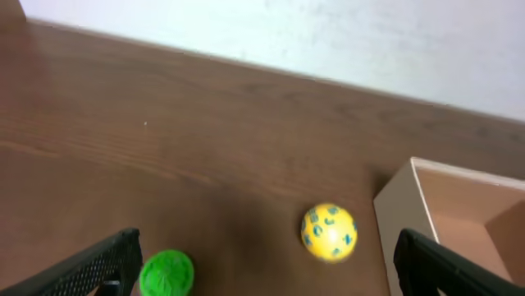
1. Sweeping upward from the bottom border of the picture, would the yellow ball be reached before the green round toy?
no
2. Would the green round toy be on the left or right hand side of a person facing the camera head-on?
right
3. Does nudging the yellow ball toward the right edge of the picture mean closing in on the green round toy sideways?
no
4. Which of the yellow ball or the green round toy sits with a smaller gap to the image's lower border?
the green round toy
